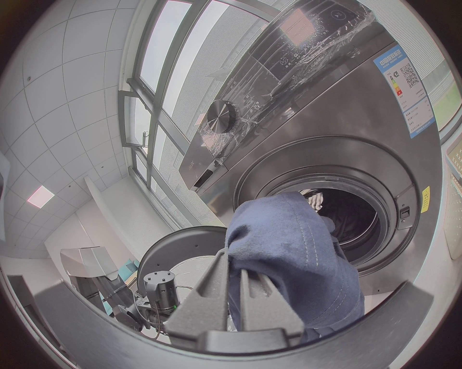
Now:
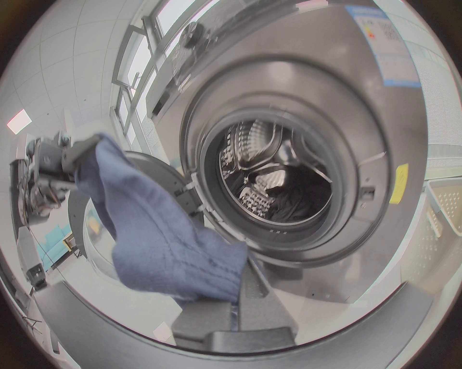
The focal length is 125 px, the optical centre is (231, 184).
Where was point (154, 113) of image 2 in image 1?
[197, 185]
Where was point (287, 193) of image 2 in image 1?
[333, 212]
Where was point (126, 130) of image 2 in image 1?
[149, 184]
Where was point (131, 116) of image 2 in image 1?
[150, 171]
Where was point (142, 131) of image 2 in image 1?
[165, 182]
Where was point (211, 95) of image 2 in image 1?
[262, 171]
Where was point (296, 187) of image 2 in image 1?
[339, 205]
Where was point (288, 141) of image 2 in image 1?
hidden
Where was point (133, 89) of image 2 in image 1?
[145, 147]
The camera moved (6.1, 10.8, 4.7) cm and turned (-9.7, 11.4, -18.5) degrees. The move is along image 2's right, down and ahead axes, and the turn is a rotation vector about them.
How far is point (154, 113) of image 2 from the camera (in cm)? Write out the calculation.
Same point in image 1: (197, 185)
Lens distortion: too large to triangulate
Depth: about 30.8 cm
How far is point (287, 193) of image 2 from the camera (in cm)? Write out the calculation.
Same point in image 1: (333, 212)
Lens distortion: too large to triangulate
Depth: about 42.4 cm
